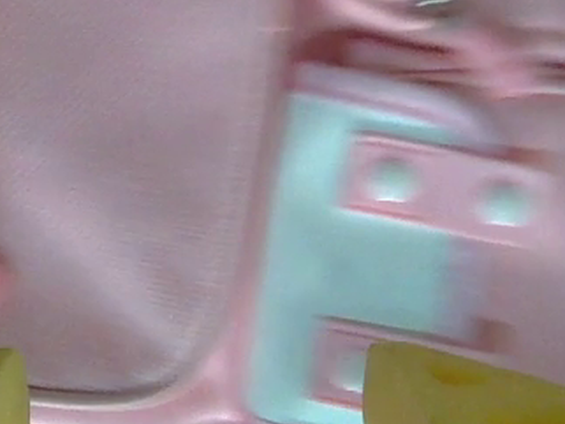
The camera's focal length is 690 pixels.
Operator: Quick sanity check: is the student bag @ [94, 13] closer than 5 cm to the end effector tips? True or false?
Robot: false
